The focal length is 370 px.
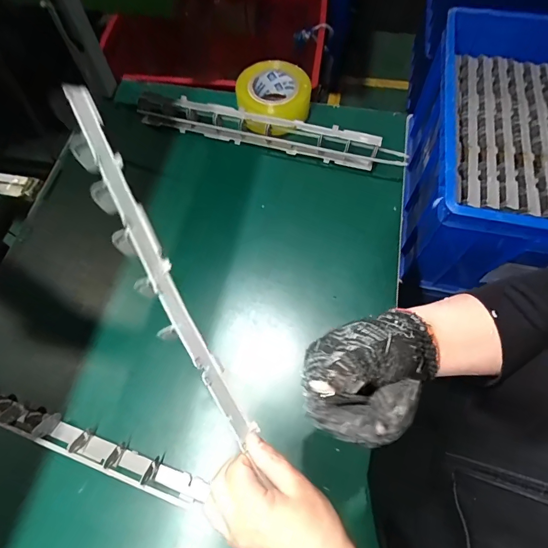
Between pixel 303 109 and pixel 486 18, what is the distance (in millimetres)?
472

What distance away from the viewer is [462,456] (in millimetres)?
252

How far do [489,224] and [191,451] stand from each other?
54.6 centimetres

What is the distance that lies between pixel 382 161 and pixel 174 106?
36.7cm

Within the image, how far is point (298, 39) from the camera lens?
1374 millimetres

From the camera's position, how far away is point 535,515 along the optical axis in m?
0.189

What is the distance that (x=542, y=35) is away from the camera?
0.763 meters

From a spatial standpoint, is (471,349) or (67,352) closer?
(471,349)

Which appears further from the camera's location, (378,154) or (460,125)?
(460,125)

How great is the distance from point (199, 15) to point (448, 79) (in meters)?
1.289

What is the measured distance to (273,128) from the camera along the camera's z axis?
63.9 cm

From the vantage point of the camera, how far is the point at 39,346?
20.91 inches

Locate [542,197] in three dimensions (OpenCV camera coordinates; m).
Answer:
(0.487, -0.139, 0.674)

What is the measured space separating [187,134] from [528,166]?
640 millimetres

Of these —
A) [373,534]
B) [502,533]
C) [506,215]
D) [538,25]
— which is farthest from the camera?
[538,25]

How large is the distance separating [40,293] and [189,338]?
360 mm

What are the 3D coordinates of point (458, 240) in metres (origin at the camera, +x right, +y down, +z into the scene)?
(0.359, -0.065, 0.724)

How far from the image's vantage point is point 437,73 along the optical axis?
0.900 meters

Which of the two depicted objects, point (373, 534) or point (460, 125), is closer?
point (373, 534)

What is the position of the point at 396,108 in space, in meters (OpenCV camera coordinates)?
(0.670, -0.906, 2.033)

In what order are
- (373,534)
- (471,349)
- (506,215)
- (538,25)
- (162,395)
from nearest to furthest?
1. (471,349)
2. (373,534)
3. (162,395)
4. (506,215)
5. (538,25)

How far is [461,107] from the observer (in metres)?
0.766

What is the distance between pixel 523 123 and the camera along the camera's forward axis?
0.747m
